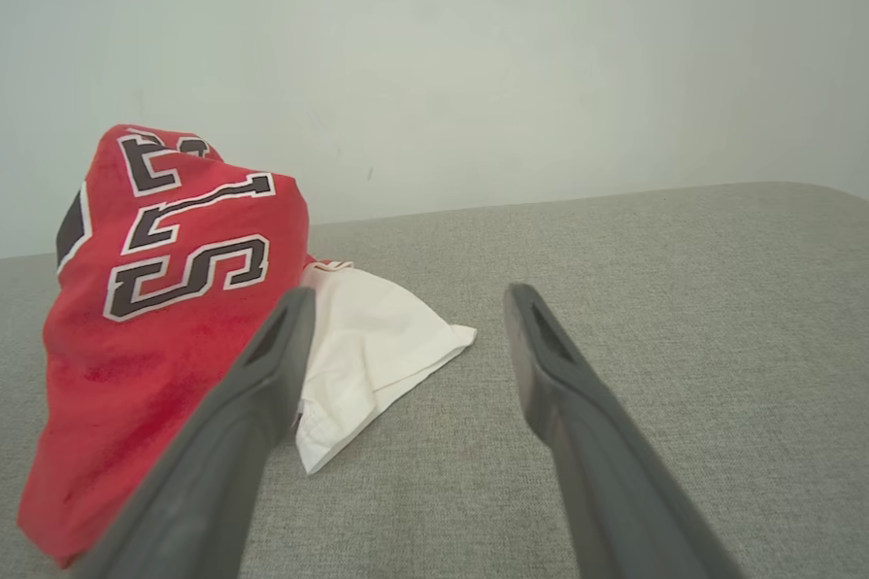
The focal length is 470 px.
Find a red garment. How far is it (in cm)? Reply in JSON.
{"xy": [151, 322], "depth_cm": 20.5}
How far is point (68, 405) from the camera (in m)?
0.192
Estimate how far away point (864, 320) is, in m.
0.255
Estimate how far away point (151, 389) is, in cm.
19.3
